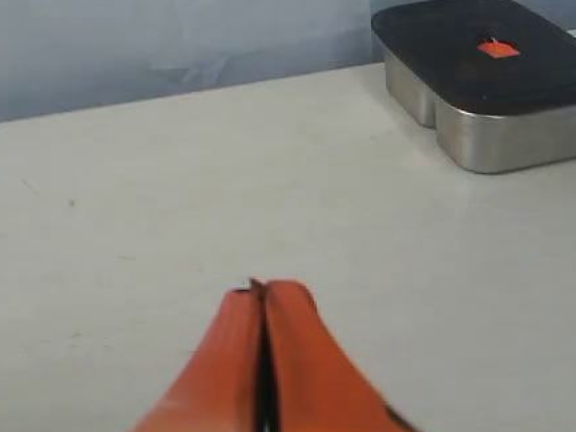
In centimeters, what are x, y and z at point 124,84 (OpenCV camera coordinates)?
(-18.7, -15.0, 73.4)

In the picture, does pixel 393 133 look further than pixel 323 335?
Yes

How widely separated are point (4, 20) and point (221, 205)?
13.28 inches

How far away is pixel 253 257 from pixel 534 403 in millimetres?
202

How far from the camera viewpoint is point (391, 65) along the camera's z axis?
0.630 metres

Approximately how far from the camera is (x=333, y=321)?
1.393 feet

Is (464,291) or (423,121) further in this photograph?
(423,121)

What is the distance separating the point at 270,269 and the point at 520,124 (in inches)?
8.65

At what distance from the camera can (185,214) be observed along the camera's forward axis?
523mm

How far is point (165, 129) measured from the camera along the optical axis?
2.090 feet

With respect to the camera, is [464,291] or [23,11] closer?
[464,291]

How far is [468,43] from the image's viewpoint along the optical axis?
578 millimetres

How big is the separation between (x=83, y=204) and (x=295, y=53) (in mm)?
331

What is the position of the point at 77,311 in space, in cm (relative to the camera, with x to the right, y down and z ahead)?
(-14.1, 6.4, 44.4)

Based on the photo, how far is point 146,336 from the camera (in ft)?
1.385

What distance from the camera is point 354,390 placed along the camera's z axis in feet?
0.277

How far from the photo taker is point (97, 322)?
0.435 m

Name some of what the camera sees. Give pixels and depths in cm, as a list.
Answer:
- black lid [496,73]: 52.7 cm
